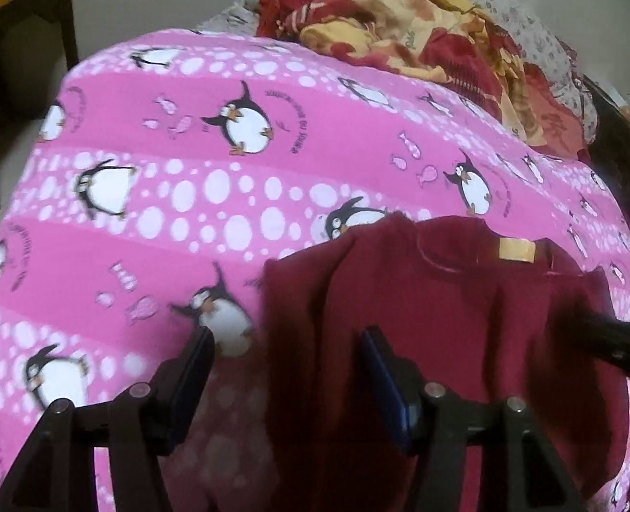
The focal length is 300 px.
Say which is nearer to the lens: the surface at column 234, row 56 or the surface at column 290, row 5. surface at column 234, row 56
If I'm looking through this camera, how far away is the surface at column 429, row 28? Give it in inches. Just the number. 18.7
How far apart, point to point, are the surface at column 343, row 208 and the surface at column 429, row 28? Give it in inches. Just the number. 23.6
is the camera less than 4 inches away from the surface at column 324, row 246 No
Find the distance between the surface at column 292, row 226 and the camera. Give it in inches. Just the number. 7.9
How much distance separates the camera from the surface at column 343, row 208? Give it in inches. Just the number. 8.1
